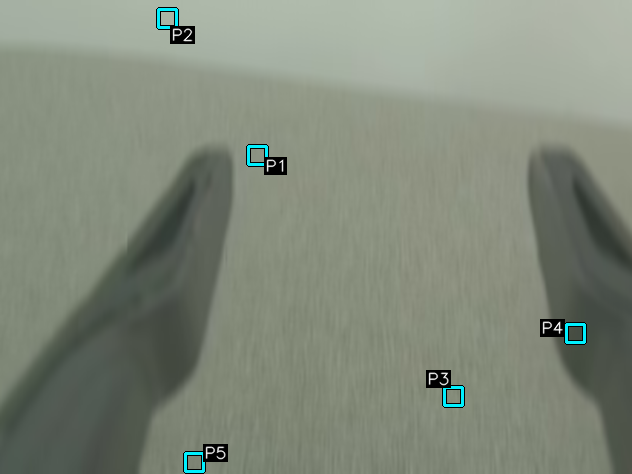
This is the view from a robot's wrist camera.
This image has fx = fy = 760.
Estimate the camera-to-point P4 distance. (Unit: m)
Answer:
~0.083 metres
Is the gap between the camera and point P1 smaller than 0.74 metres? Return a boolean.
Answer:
True
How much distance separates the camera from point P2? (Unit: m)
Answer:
~0.663 metres
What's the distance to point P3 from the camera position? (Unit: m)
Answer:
~0.293 metres
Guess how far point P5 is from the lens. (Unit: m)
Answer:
~0.266 metres
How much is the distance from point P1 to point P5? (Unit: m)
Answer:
~0.186 metres
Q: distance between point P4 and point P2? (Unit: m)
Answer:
~0.638 metres
